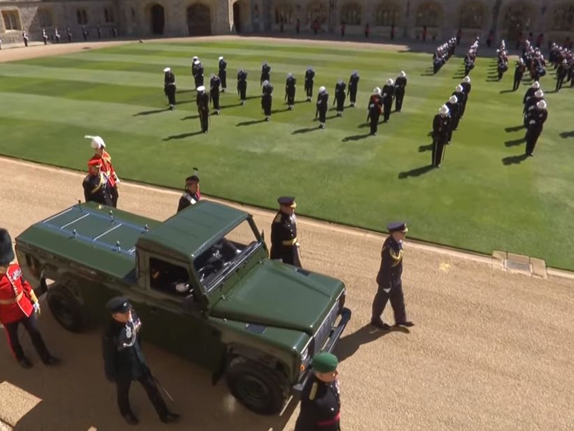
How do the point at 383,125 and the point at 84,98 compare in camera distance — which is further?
the point at 84,98

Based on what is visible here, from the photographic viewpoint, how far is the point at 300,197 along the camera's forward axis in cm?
1110

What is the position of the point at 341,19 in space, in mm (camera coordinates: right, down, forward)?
(5773, -21040, 48522)

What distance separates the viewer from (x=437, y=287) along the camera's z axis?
7.89m

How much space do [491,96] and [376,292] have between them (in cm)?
1761

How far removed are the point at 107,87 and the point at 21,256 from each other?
18088 mm

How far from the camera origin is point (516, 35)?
4307cm

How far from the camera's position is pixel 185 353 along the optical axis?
18.6ft

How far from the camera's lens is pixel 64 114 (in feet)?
58.1

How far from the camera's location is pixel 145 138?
49.2 feet

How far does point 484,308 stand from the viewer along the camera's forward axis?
739 centimetres

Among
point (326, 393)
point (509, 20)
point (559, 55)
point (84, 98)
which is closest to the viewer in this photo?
point (326, 393)

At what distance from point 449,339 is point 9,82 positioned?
2611 cm

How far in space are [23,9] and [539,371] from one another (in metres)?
50.0

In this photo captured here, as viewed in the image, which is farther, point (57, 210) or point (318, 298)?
point (57, 210)

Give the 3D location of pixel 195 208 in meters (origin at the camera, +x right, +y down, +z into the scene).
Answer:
(-1.26, -0.09, 6.14)

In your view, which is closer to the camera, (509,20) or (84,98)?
(84,98)

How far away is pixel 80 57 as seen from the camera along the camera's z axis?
32454 millimetres

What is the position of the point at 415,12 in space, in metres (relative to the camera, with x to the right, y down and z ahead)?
(12.65, -20.13, 44.89)

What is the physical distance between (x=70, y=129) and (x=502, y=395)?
15.5m

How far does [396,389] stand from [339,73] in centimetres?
2281

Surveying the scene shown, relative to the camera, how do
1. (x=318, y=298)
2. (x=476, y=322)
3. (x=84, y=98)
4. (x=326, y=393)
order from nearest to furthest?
(x=326, y=393) < (x=318, y=298) < (x=476, y=322) < (x=84, y=98)

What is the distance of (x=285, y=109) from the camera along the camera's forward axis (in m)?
18.7
